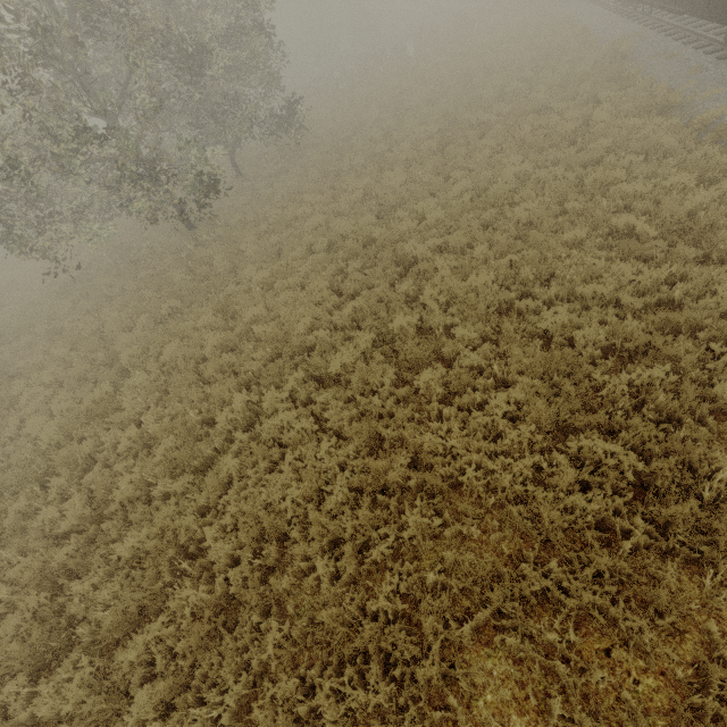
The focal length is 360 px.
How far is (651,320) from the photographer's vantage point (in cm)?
610

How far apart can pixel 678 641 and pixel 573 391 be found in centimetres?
296

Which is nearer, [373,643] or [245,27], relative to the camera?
[373,643]

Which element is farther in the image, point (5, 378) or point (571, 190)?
point (5, 378)

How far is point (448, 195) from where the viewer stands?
11594 mm

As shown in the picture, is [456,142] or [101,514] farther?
[456,142]

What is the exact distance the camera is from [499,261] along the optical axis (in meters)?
8.50

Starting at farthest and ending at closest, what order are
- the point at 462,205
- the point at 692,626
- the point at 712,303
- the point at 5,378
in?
the point at 5,378, the point at 462,205, the point at 712,303, the point at 692,626

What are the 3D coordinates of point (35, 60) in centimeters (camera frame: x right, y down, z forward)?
(-900, -832, 998)

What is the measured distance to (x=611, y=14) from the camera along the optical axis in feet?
69.9

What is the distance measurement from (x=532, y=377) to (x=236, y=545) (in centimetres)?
561

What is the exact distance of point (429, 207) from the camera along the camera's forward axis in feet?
37.0

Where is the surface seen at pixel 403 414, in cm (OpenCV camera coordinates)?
(71, 89, 638)

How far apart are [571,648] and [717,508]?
2.48 m

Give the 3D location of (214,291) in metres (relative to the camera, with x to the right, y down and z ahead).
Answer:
(-4.99, -2.41, 12.15)

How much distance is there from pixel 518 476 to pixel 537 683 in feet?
7.46

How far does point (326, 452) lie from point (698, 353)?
602 centimetres

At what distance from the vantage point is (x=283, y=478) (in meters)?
5.85

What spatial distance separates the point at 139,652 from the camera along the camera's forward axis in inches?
199

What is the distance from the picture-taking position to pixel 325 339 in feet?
26.7

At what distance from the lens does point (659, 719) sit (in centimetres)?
346

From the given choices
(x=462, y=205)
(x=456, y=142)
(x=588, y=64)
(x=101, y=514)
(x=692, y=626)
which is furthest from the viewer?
(x=588, y=64)

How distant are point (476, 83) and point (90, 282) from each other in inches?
905
